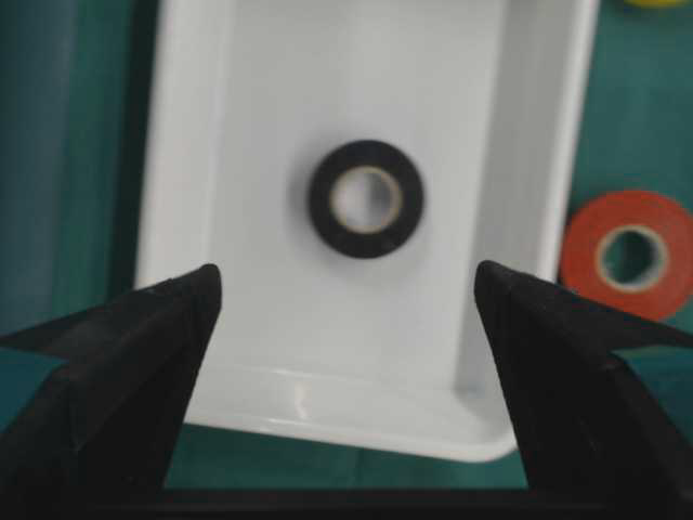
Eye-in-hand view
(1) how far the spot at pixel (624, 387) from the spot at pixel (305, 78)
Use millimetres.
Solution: 341 mm.
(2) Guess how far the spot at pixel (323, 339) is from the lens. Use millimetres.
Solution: 413 mm.
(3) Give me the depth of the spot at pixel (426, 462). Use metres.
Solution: 0.413 m.
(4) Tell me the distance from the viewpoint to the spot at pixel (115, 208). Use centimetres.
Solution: 42.0 cm.
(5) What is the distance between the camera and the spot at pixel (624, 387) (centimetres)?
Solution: 8.9 cm.
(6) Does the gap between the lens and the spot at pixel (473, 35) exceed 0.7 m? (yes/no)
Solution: No.
